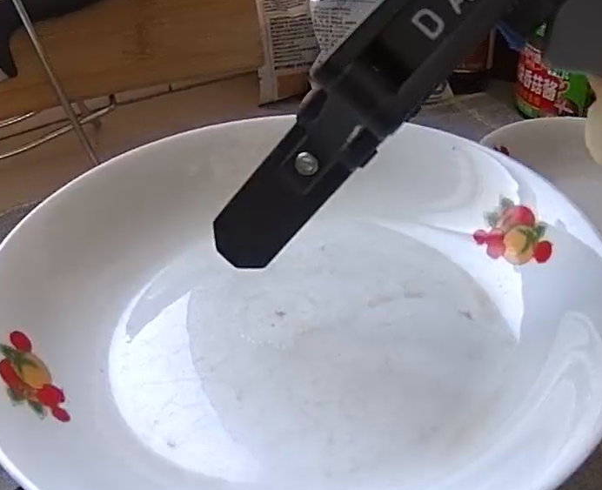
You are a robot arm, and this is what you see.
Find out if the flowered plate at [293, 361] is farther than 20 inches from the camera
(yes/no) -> No.
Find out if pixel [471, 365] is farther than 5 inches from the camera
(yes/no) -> Yes.
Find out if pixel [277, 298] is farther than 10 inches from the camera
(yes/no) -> No.
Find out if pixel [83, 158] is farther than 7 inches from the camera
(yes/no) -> Yes.
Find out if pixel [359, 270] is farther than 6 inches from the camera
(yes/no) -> Yes.
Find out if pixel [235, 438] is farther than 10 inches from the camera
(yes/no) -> No.
